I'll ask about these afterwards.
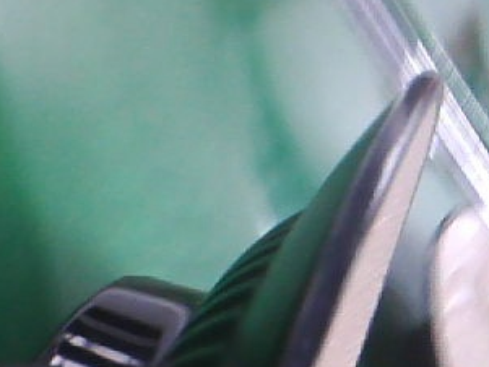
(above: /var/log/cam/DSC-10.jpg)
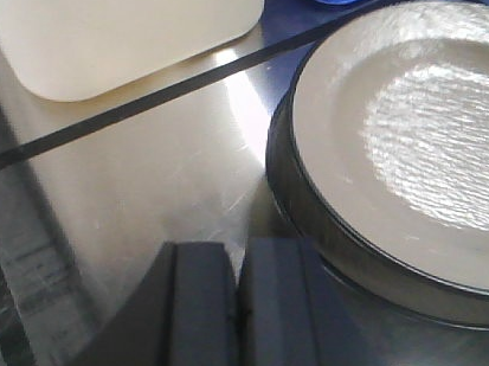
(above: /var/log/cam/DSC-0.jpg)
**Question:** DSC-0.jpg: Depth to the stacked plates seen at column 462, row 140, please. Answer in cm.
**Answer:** 37.5

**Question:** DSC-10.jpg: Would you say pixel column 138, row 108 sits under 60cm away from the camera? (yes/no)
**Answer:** yes

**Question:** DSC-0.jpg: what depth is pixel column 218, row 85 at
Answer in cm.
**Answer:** 47.4

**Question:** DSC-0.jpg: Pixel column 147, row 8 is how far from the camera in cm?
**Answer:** 42.0

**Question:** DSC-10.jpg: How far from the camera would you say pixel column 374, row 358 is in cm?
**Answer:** 42.5

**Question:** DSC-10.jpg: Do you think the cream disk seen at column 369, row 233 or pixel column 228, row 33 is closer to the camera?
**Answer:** cream disk seen at column 369, row 233

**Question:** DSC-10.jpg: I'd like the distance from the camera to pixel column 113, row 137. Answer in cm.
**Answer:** 32.3

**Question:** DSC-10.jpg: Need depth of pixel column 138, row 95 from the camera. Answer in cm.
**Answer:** 34.7

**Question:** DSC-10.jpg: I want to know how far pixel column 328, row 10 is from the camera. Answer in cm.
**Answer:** 55.9

